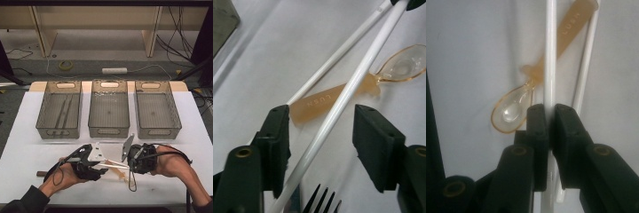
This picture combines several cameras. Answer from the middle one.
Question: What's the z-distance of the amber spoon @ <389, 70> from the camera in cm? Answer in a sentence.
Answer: The picture puts the amber spoon @ <389, 70> at a depth of 17.9 cm.

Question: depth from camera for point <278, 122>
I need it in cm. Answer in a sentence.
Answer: Relative to the camera, point <278, 122> sits at a depth of 8.3 cm.

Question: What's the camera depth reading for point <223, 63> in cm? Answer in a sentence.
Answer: From the lens, point <223, 63> is about 19.1 cm away.

